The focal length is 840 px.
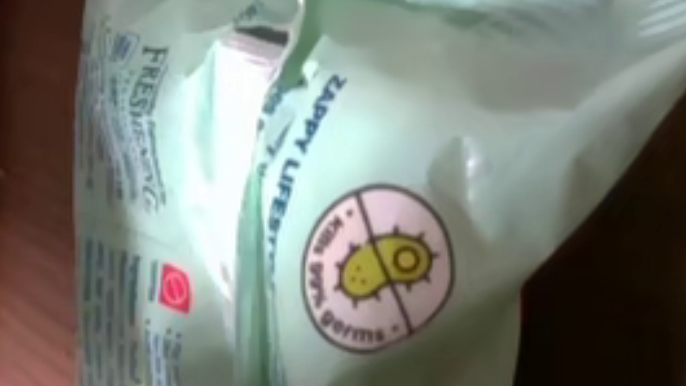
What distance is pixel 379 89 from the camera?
76 millimetres

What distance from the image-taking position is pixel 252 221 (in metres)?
0.08

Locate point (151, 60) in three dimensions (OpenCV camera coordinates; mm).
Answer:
(-23, -16, 100)

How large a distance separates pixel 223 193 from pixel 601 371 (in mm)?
45

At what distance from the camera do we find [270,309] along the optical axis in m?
0.08

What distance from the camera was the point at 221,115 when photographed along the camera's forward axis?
9.1cm

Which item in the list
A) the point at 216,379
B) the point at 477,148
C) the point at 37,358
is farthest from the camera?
the point at 37,358

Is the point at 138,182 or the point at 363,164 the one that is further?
the point at 138,182

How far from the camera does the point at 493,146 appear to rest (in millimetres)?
73

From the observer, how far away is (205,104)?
0.305ft

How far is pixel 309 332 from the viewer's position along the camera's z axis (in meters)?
0.08

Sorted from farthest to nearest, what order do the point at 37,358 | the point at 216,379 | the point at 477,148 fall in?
the point at 37,358
the point at 216,379
the point at 477,148

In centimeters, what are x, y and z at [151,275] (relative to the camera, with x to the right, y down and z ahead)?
(-2.4, 1.0, 10.1)

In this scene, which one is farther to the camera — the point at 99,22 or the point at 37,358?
the point at 37,358

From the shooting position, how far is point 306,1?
0.09 metres

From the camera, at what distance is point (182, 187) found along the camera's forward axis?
0.10 meters

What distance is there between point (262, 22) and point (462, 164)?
32 mm

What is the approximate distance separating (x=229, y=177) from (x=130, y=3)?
30 millimetres

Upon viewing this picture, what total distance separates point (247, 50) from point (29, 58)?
7.5 cm

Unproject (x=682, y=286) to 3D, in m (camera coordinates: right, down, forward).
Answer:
(0.034, 0.009, 0.087)

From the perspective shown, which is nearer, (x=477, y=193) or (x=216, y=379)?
(x=477, y=193)

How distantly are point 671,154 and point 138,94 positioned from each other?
5.9 cm
